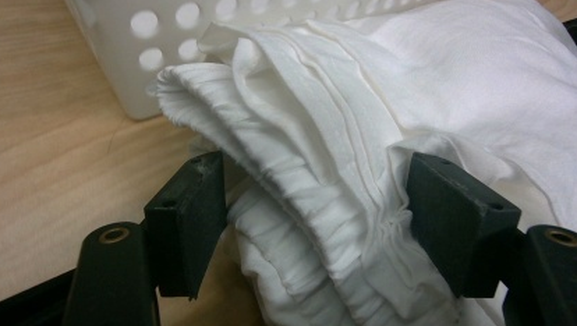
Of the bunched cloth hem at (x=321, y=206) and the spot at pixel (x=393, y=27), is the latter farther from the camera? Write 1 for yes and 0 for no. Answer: 1
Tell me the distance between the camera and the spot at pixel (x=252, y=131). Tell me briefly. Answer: The depth is 8.8cm.
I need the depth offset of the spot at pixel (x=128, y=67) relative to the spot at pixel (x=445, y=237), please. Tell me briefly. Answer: Depth difference is 4.2cm.
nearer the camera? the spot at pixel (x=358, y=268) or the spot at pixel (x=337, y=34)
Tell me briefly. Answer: the spot at pixel (x=358, y=268)
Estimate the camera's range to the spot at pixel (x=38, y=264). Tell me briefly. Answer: Its depth is about 10.4cm.
